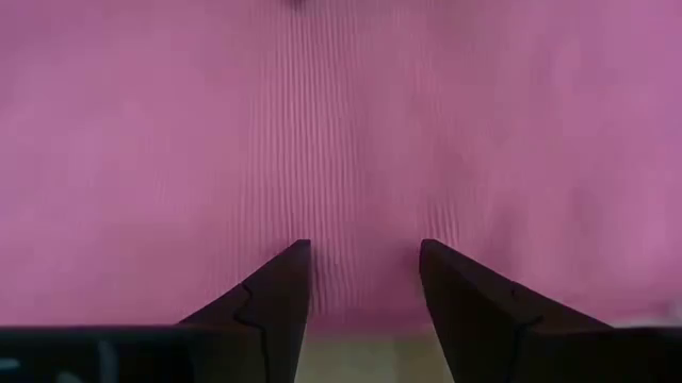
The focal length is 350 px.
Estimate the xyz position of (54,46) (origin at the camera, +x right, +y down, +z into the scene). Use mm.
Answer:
(-115, -59, 138)

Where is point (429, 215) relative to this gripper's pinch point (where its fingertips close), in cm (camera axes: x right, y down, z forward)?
(2.1, -1.1, 1.4)

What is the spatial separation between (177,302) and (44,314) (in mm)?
44

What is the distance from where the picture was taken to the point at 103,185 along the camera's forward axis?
0.125m

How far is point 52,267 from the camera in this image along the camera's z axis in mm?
117

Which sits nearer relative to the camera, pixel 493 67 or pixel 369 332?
pixel 369 332

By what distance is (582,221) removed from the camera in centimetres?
12.3

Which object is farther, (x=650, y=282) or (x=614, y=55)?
(x=614, y=55)

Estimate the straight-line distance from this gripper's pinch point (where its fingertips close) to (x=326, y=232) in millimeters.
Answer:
20

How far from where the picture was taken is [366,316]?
0.115 meters

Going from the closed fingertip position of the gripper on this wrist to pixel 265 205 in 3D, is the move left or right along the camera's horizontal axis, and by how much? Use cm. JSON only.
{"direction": "left", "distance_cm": 3.7}

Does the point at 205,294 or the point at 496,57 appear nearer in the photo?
the point at 205,294

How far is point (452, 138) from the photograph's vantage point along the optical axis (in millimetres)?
130

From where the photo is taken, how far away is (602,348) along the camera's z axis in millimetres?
45

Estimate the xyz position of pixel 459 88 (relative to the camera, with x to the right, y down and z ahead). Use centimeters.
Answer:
(4.7, -4.1, 13.6)

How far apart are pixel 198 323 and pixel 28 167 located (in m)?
0.118

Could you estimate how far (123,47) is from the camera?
0.453ft

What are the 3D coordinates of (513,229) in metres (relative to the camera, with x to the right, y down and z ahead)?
(0.061, 0.013, 0.122)

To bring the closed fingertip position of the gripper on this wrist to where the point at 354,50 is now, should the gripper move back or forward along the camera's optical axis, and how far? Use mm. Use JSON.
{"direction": "forward", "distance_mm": 30}

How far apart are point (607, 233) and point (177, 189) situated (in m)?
0.156

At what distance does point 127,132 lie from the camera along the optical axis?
5.10 inches

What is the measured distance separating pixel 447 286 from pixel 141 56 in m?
0.142

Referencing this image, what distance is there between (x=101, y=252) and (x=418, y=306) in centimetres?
11.0

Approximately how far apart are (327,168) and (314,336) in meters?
0.058

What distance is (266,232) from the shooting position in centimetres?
12.1
